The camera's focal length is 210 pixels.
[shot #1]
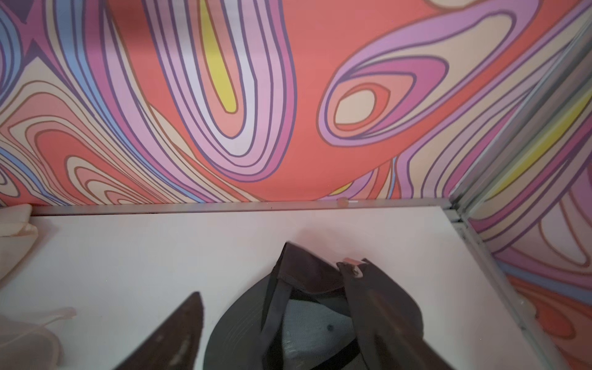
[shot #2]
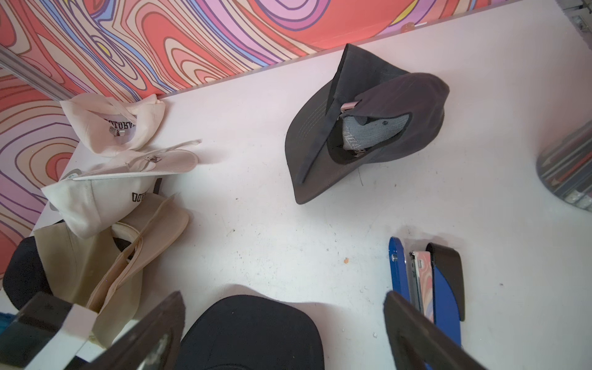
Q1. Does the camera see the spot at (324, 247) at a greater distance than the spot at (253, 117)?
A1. no

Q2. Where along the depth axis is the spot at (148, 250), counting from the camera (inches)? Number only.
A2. 13

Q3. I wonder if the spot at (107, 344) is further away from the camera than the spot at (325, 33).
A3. no

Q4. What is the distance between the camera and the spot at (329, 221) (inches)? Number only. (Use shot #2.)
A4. 12

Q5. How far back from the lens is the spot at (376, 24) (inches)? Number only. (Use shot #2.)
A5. 16

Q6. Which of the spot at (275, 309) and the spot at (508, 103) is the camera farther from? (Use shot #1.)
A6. spot at (508, 103)

